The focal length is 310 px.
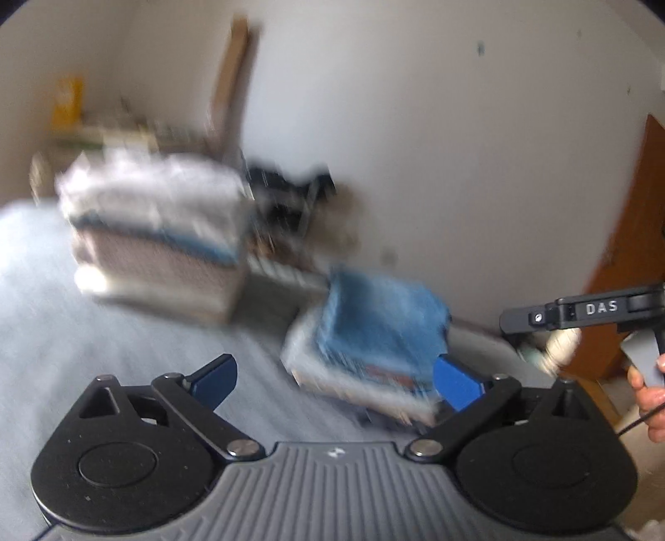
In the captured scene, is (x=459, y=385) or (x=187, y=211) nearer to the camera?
(x=459, y=385)

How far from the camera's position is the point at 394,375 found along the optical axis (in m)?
0.35

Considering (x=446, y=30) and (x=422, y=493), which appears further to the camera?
(x=446, y=30)

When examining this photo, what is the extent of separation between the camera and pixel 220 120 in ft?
4.55

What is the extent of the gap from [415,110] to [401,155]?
246mm

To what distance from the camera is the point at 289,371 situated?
40.9cm

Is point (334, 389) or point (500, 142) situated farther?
point (500, 142)

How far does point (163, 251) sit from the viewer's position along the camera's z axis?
391 millimetres

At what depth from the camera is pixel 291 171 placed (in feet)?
4.90

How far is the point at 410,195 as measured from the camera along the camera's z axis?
1.49 meters

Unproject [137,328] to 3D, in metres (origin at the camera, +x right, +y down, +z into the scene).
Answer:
(-0.315, 0.072, 0.412)

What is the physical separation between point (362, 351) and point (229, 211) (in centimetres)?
23.2

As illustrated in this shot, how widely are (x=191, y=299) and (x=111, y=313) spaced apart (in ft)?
0.50

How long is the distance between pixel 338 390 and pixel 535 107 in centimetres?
168.4

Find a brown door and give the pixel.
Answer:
(632, 258)

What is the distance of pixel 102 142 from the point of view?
1.03 metres

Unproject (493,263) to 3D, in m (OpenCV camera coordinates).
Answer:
(0.880, -0.109, 1.603)

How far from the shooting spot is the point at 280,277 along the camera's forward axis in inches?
27.66
